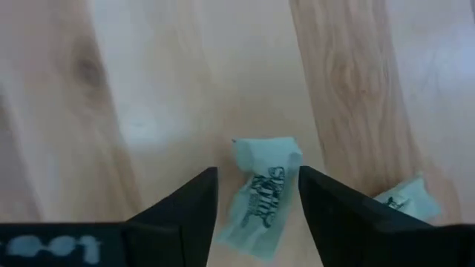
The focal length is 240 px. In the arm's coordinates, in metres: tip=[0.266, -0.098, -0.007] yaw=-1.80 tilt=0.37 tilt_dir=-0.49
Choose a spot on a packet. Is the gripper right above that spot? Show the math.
Packet: pixel (259, 196)
Spot straight below the gripper: (261, 178)
Error right in the picture: about -0.001 m
Error up in the picture: about -0.008 m
Picture right, in the arm's axes = (cos(yaw), sin(yaw)) = (cos(-1.80), sin(-1.80)) = (-0.227, -0.974)
Picture up, in the arm's axes = (-sin(yaw), cos(yaw)) = (0.974, -0.227)
Move = error right * picture right + error up * picture up = -0.001 * (-0.227, -0.974) + (-0.008) * (0.974, -0.227) = (-0.008, 0.003) m
Goal = tip + move = (0.266, -0.098) + (-0.008, 0.003) = (0.258, -0.095) m
Distance to move = sqrt((-0.008)^2 + 0.003^2) = 0.009 m
Lined up (within 0.02 m)? 0.009 < 0.02, so yes
